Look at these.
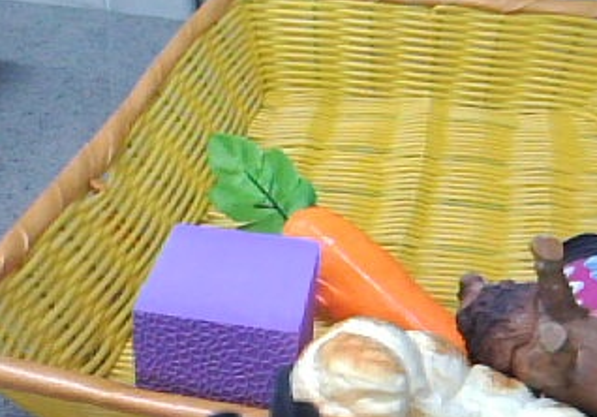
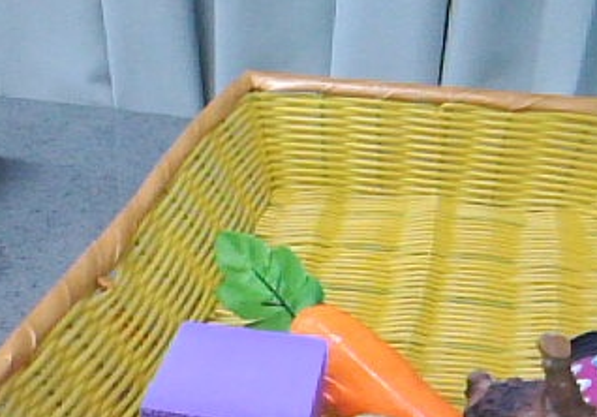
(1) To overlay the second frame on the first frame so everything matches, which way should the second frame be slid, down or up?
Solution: Up
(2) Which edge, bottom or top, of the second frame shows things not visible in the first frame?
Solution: Top
